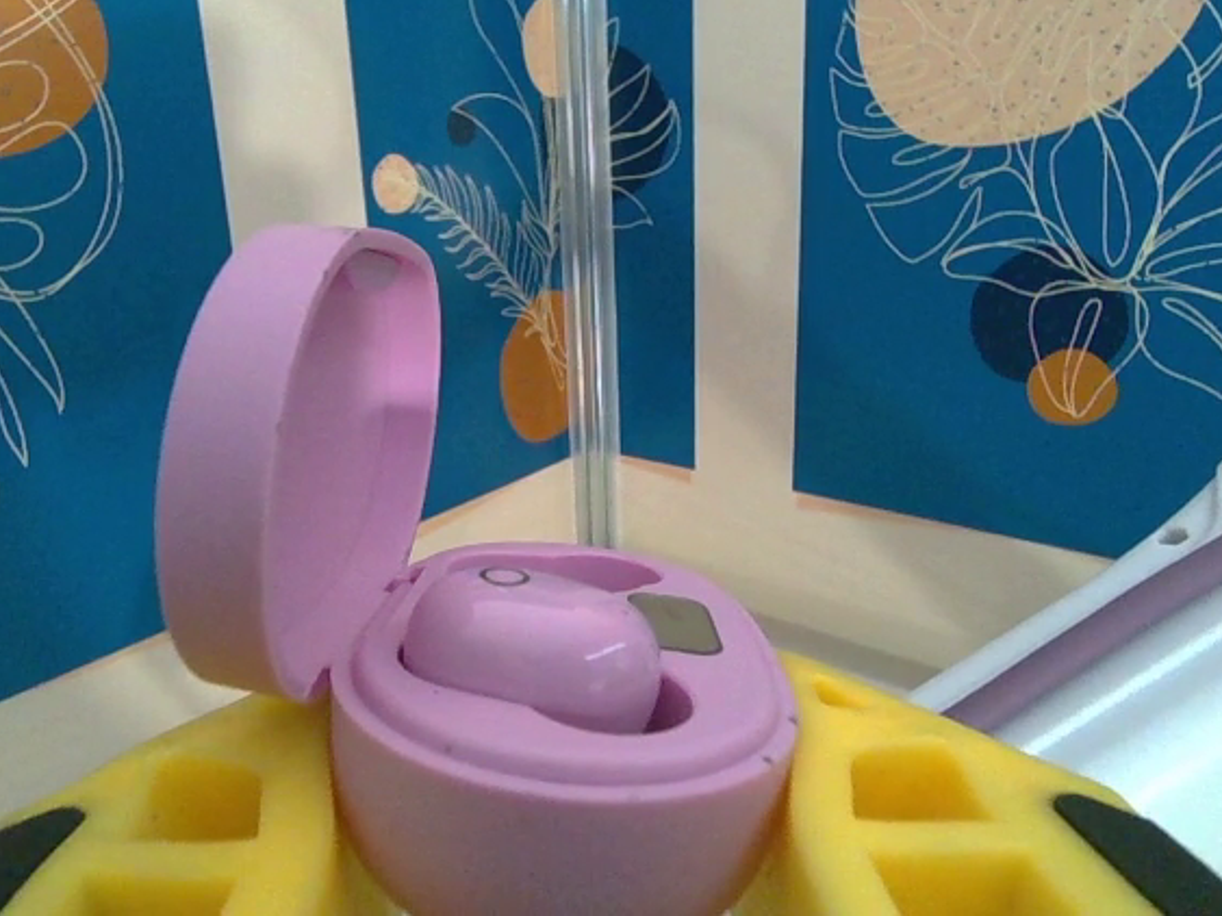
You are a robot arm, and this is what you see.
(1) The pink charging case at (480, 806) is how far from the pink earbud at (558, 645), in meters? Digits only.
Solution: 0.013
